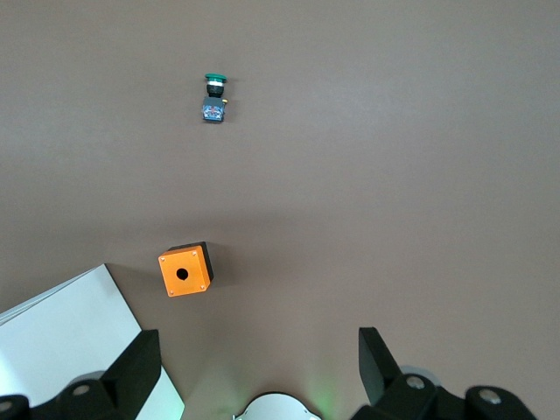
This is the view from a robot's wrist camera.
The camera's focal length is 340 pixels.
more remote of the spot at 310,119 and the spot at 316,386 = the spot at 316,386
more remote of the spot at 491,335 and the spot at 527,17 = the spot at 491,335
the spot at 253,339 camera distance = 692mm
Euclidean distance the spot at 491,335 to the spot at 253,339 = 479mm
